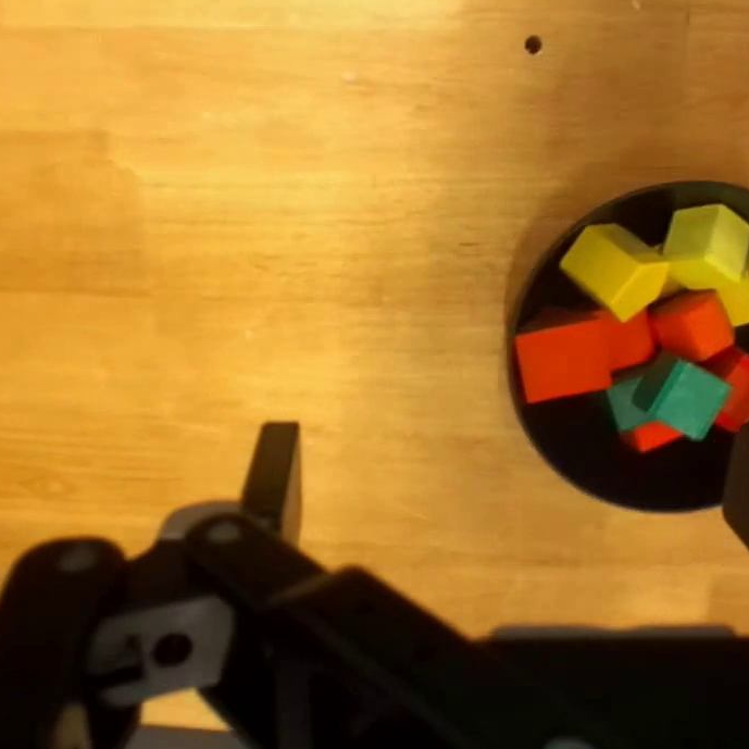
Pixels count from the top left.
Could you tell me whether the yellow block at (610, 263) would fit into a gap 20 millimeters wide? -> No
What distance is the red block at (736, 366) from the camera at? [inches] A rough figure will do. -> 17 inches from the camera.
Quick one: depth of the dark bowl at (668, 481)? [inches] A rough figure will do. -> It's 17 inches away.
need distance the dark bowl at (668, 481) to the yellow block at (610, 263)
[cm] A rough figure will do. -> Just about 12 centimeters.
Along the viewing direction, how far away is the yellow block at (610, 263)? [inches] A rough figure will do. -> 16 inches from the camera.
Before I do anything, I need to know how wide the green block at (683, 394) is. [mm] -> Around 41 millimeters, I'd say.
